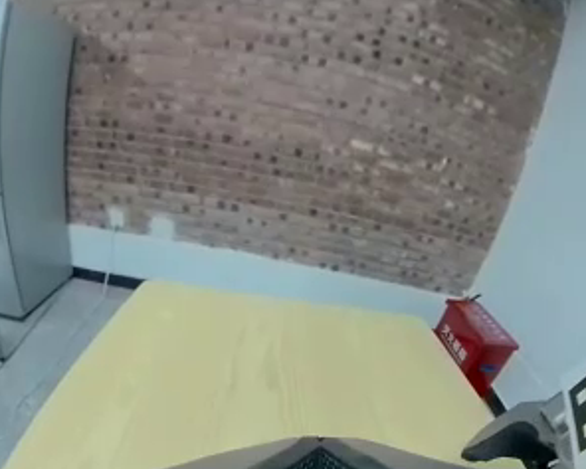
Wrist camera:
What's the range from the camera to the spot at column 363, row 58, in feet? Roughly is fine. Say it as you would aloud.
five feet
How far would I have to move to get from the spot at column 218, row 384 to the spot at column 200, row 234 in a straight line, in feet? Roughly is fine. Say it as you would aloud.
five feet
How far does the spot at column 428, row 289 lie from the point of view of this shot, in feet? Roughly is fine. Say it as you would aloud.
six feet
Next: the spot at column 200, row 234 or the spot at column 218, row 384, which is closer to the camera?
the spot at column 218, row 384
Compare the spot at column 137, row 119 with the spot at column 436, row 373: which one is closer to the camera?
the spot at column 436, row 373
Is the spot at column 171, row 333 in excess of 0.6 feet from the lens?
yes
